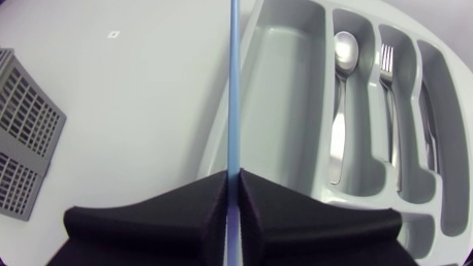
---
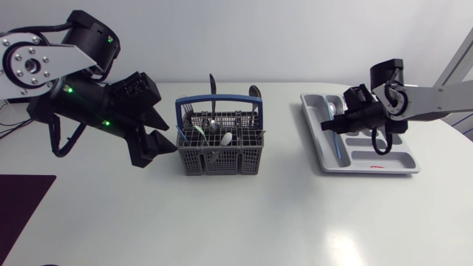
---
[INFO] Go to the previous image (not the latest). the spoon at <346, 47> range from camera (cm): 25.6
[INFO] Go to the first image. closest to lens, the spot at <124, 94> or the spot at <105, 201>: spot at <105, 201>
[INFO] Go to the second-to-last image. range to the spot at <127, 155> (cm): 21.7
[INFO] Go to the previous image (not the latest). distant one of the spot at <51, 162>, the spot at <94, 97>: spot at <94, 97>
